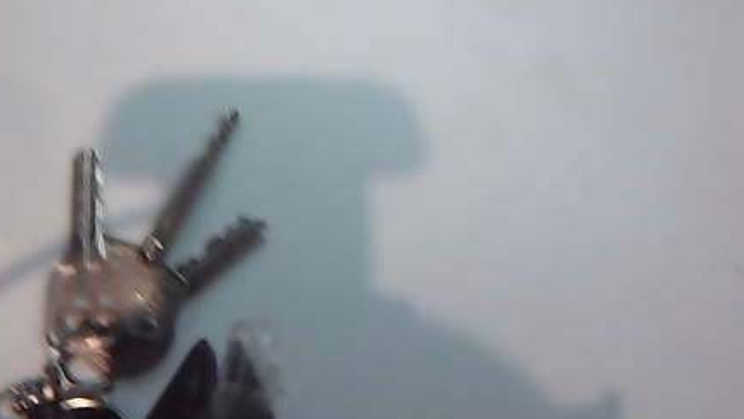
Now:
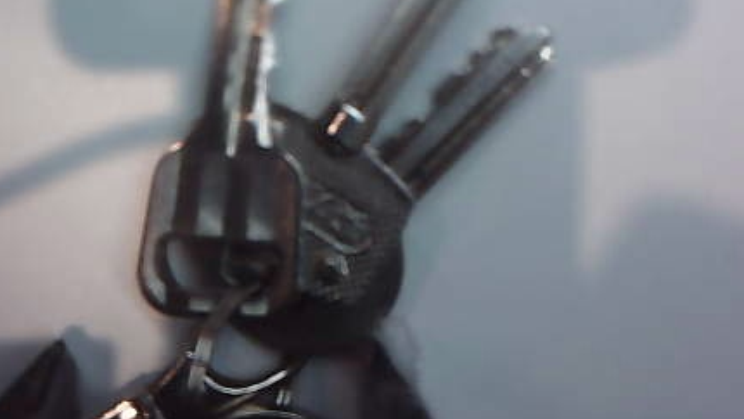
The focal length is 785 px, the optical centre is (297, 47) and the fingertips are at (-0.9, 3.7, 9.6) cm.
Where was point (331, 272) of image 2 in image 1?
[148, 325]
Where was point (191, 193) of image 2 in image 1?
[69, 288]
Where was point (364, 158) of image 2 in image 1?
[165, 266]
